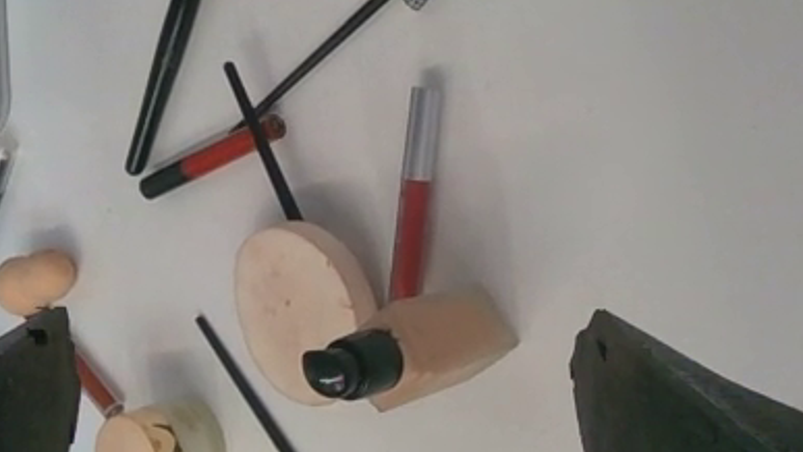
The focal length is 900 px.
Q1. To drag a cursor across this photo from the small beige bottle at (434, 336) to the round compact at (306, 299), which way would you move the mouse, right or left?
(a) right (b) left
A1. (b)

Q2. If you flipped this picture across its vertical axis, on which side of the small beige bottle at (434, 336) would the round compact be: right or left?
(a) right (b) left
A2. (a)

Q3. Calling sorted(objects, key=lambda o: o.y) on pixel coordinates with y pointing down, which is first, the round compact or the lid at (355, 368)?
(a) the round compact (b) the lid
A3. (a)

